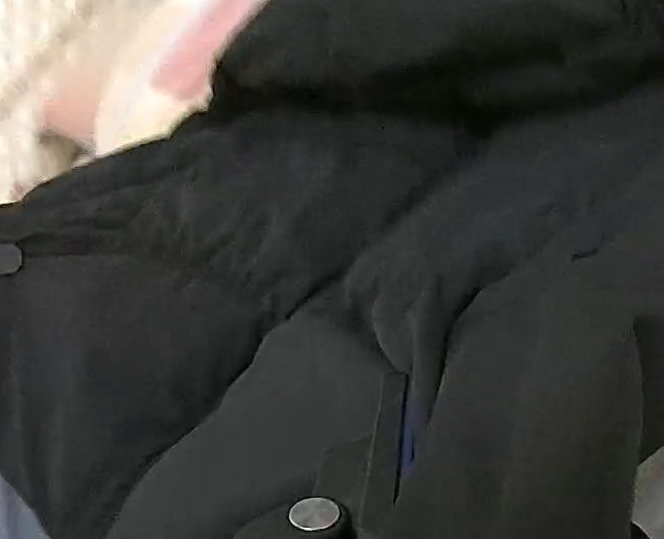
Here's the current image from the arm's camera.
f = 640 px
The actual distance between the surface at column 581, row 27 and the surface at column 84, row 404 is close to 312 millimeters.
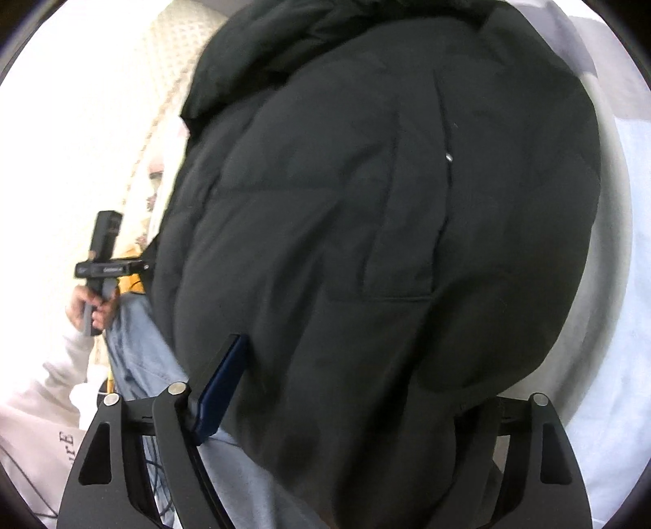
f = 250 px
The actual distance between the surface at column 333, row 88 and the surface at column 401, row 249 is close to 160 millimeters.
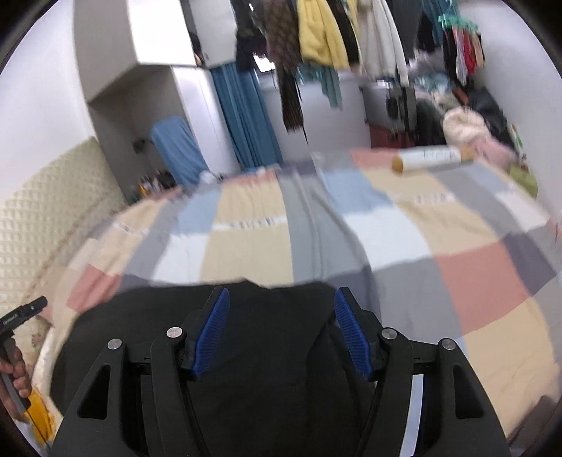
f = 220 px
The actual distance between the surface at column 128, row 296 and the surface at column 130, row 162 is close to 1248 millimeters.
